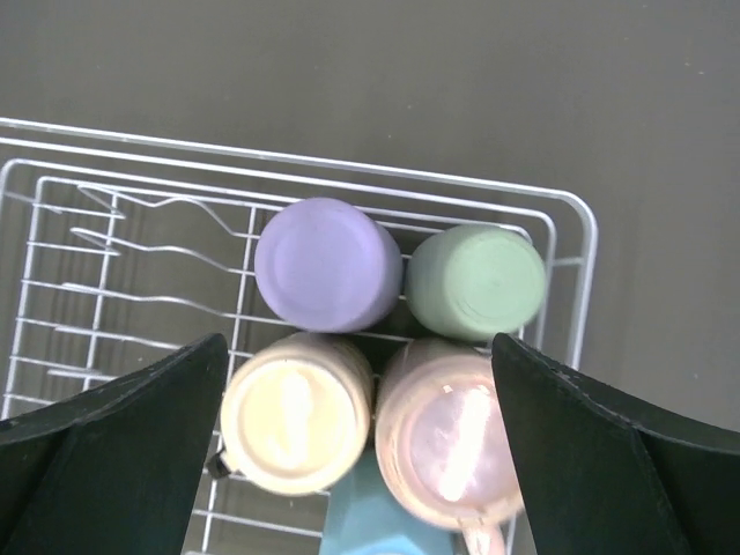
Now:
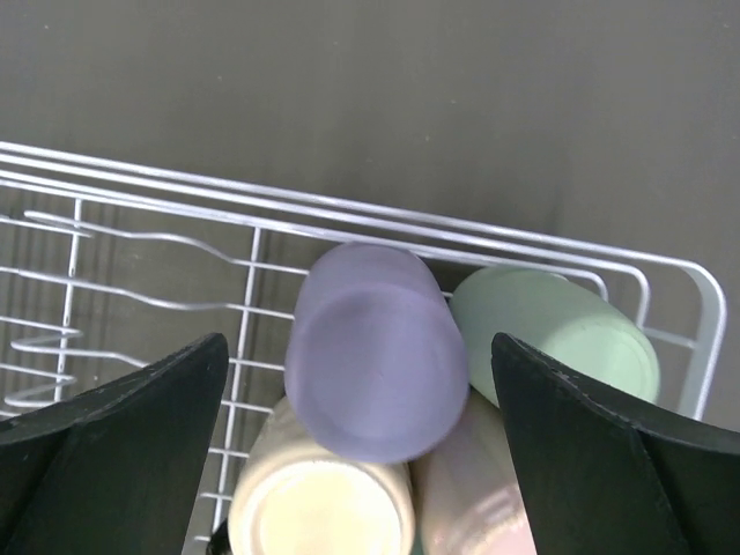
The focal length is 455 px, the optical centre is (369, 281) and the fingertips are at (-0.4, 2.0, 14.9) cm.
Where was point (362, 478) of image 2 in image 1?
[325, 375]
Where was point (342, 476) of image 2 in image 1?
[310, 374]
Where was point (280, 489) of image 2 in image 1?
[260, 384]
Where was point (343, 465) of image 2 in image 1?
[310, 364]
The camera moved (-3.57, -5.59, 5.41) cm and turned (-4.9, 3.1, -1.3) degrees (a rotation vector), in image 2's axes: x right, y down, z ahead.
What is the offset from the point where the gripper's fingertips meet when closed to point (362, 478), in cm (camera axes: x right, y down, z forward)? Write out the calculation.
Same point in image 1: (325, 375)
Lens distortion: small
Corrected for the turn = (325, 375) rotated by (4.9, -3.1, 1.3) degrees = (299, 334)
Parallax in y = 334 − 478 = -144 px
Pixels from centre = 334 − 281 = 53 px
Depth = (focal length × move down − pixels from centre × move ahead) / parallax = (455 × (-5.59) − 53 × 5.41) / (-144) = (-2543.45 − 286.73) / (-144) = -2830.18 / (-144) = 19.7 cm
Right of the camera = (x − centre x) × depth / focal length = (362 − 369) × 19.7 / 455 = -0.3 cm
Down from the camera = (y − centre y) × depth / focal length = (478 − 281) × 19.7 / 455 = 8.5 cm
Offset = (right, down, depth) − fingertips = (-0.3, 8.5, 19.7) − (-0.4, 2.0, 14.9) = (0.1, 6.5, 4.8) cm
Would the fingertips close on that exact spot? no
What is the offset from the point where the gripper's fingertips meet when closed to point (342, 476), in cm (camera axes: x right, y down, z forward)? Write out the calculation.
Same point in image 1: (310, 374)
Lens distortion: small
Corrected for the turn = (310, 374) rotated by (4.9, -3.1, 1.3) degrees = (284, 333)
Parallax in y = 333 − 476 = -143 px
Pixels from centre = 333 − 281 = 52 px
Depth = (focal length × move down − pixels from centre × move ahead) / parallax = (455 × (-5.59) − 52 × 5.41) / (-143) = (-2543.45 − 281.32) / (-143) = -2824.77 / (-143) = 19.8 cm
Right of the camera = (x − centre x) × depth / focal length = (342 − 369) × 19.8 / 455 = -1.2 cm
Down from the camera = (y − centre y) × depth / focal length = (476 − 281) × 19.8 / 455 = 8.5 cm
Offset = (right, down, depth) − fingertips = (-1.2, 8.5, 19.8) − (-0.4, 2.0, 14.9) = (-0.8, 6.5, 4.9) cm
Would the fingertips close on that exact spot? no
